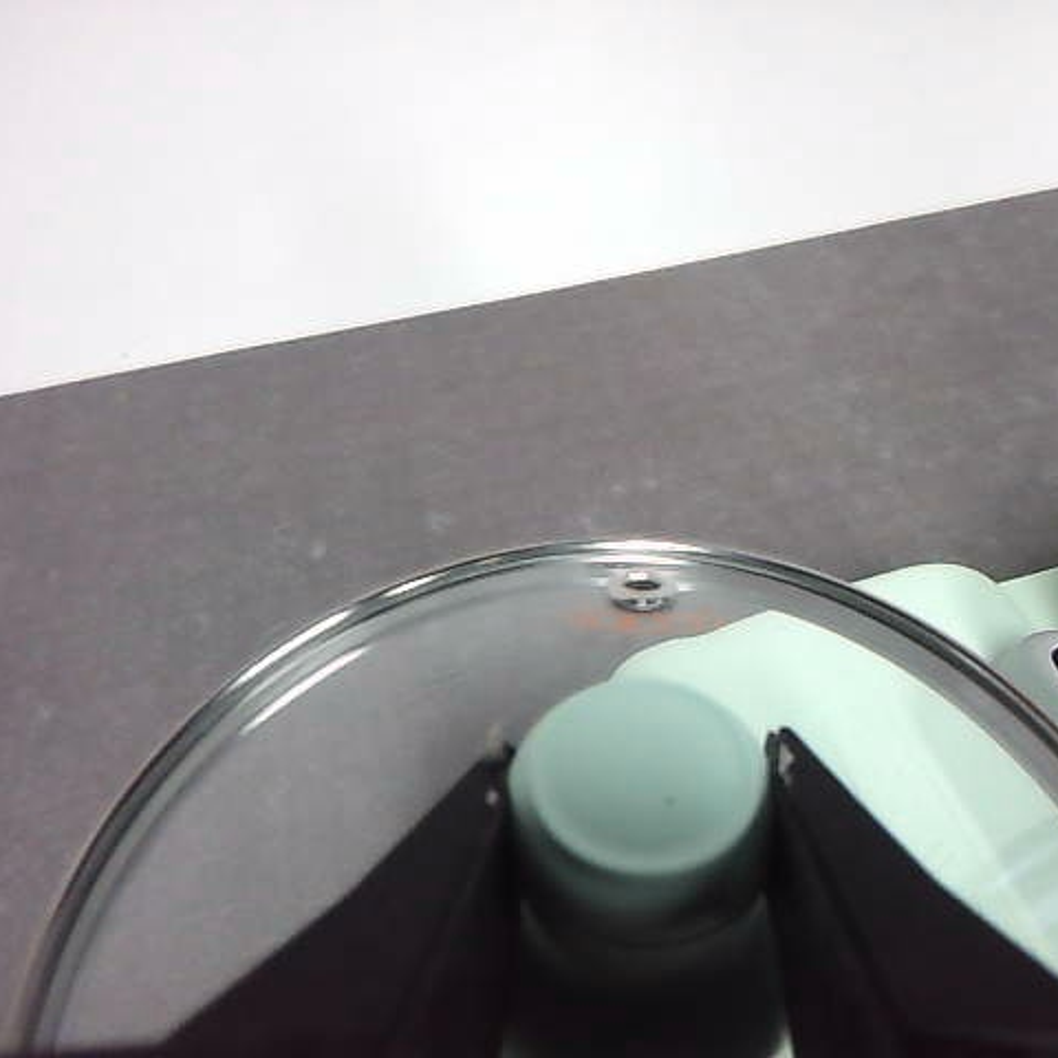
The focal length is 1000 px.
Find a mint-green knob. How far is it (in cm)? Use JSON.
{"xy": [638, 783], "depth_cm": 10.5}
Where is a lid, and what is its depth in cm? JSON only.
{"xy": [296, 781], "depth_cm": 15.9}
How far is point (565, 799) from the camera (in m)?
0.104
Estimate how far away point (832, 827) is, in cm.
9.5
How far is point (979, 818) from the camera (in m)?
0.158
